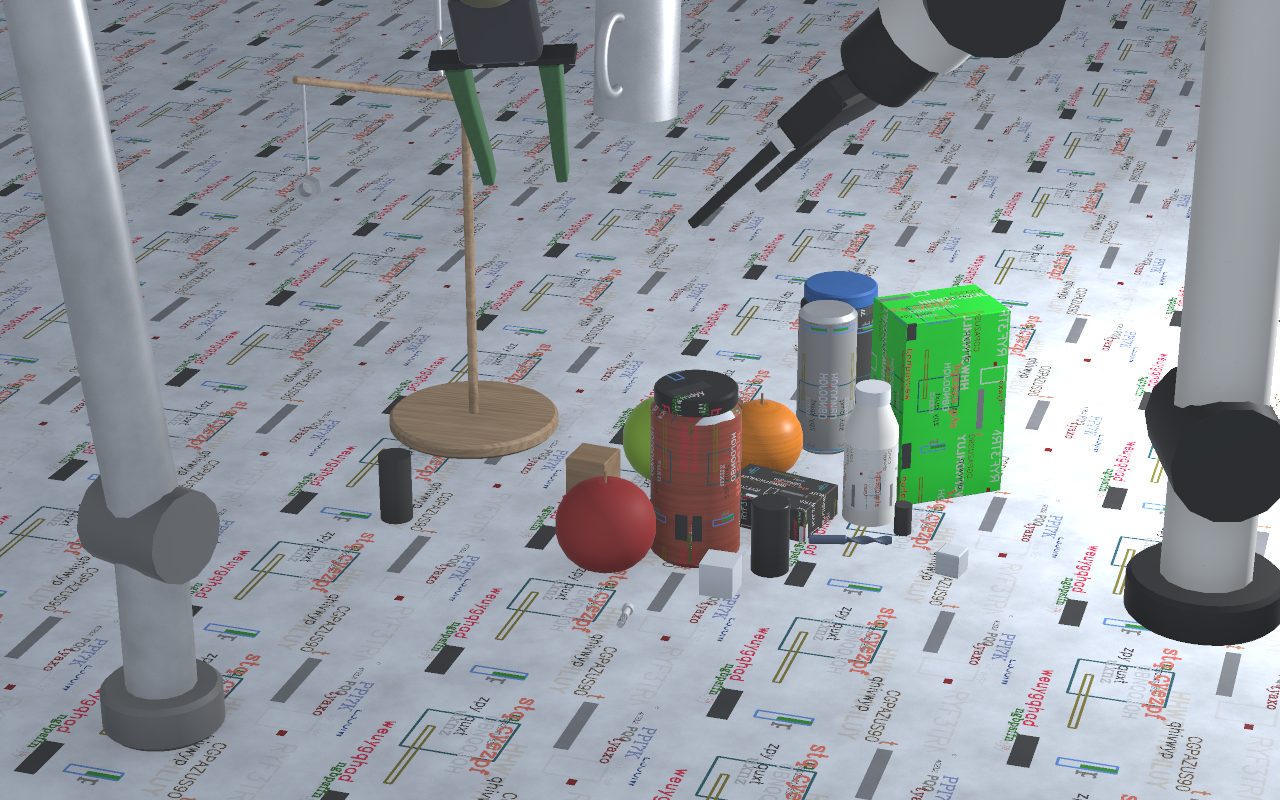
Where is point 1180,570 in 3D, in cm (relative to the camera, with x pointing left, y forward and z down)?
(-42.7, 210.0, 13.5)

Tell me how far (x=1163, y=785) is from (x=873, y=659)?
0.267m

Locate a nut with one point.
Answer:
[302,192]

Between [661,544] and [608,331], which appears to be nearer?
[661,544]

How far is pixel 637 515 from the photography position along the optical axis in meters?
2.169

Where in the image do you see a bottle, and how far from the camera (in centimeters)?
[870,457], 225.8 centimeters

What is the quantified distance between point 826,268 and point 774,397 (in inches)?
14.28

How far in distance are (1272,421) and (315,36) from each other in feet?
6.640

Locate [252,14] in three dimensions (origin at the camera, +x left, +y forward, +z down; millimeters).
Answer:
(561, 3844, -558)

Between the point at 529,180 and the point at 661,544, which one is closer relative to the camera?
the point at 661,544

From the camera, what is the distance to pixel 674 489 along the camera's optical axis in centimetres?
218.2

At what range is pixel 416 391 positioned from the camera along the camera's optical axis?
252.3 centimetres

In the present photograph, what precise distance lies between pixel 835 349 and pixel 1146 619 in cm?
41.7

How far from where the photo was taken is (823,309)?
7.838 ft

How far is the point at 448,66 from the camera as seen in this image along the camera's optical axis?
211.4cm

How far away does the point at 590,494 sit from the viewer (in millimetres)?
2172

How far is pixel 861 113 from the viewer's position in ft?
6.358

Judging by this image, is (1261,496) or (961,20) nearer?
(961,20)

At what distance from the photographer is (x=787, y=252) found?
9.575 ft
